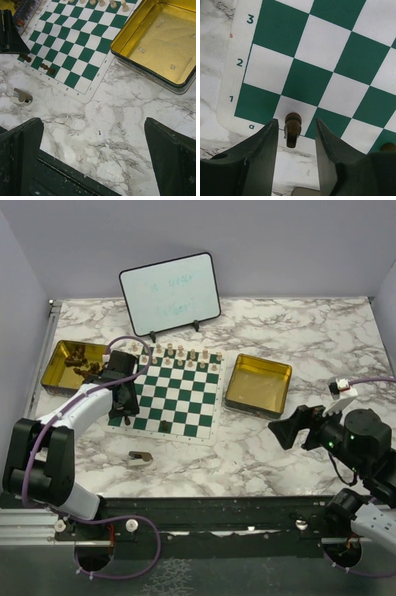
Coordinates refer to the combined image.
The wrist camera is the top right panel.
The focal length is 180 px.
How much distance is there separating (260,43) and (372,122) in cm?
13.2

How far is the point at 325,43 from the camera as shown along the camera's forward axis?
14.8cm

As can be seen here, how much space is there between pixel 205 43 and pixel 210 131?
0.293 ft

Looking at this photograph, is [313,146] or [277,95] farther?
[313,146]

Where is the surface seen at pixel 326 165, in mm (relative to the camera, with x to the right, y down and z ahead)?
(10, 24, 62)

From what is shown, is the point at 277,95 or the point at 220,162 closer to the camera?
the point at 220,162

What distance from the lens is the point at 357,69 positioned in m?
0.155

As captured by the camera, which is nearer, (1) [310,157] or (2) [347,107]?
(2) [347,107]

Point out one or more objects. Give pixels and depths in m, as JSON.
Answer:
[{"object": "board", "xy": [359, 61], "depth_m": 0.152}]

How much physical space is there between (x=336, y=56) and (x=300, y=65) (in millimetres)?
32

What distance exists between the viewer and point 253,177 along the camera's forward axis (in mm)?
66

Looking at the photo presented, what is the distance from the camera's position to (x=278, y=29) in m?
0.144

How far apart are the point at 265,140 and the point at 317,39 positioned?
0.094 m

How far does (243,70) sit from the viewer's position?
0.159 m

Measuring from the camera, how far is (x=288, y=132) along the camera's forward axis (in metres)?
0.147

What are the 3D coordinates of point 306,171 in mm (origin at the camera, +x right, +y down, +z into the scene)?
(11, 87, 207)

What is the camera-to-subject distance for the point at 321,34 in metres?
0.145

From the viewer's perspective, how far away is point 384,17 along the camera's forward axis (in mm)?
138
